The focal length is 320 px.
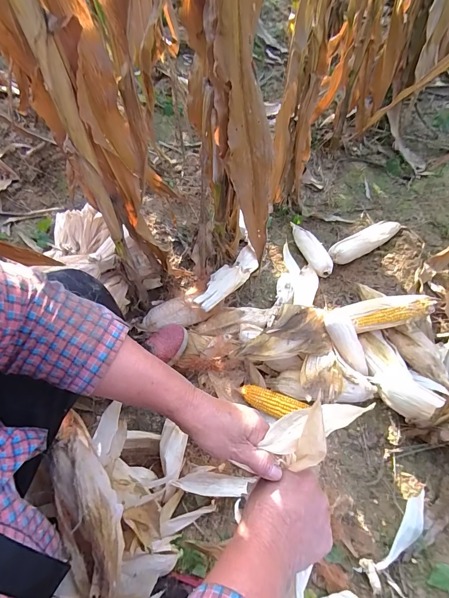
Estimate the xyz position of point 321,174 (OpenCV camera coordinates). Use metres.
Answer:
(0.383, -0.493, 1.260)

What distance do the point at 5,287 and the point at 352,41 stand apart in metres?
1.390

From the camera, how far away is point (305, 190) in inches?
47.13

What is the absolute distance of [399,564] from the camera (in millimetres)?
571

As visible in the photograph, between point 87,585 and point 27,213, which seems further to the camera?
point 27,213

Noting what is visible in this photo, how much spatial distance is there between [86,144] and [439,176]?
51.38 inches

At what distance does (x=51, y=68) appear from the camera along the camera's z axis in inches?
16.74

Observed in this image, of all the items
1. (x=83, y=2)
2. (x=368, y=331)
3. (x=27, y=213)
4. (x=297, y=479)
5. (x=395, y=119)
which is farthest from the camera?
(x=395, y=119)

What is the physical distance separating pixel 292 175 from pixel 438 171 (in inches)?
24.64

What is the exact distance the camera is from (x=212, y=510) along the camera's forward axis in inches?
23.11

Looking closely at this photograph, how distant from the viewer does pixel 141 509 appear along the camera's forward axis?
479 mm

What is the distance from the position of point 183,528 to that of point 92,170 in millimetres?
637

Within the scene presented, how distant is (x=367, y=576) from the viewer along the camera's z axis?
558 millimetres

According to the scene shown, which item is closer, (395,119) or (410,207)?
(410,207)

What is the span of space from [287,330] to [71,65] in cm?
57.5

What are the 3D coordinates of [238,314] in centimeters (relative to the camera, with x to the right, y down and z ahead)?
(3.6, 4.0, 81.4)

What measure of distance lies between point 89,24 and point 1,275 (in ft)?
1.292

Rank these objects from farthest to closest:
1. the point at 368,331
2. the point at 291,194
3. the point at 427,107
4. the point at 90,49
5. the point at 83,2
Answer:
the point at 427,107 → the point at 291,194 → the point at 368,331 → the point at 90,49 → the point at 83,2

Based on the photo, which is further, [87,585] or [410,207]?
[410,207]

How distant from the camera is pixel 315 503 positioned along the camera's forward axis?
0.313 meters

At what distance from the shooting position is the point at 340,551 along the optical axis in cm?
57.4

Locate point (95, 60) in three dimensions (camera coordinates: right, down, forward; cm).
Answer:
(-19.4, -35.8, 47.7)

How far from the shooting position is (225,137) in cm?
62.0
